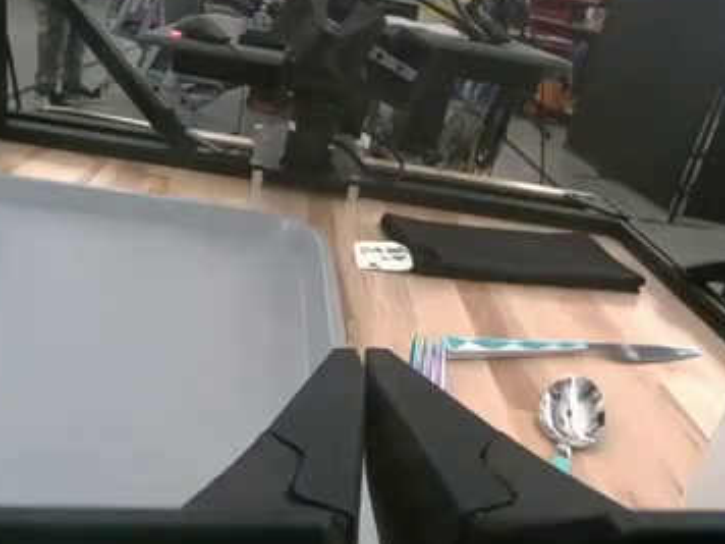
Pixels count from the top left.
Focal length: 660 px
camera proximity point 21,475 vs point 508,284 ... Point 21,475
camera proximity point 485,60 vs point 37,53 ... Point 37,53
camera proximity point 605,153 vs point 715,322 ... Point 715,322
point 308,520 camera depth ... 4 cm
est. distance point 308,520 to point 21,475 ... 30 cm
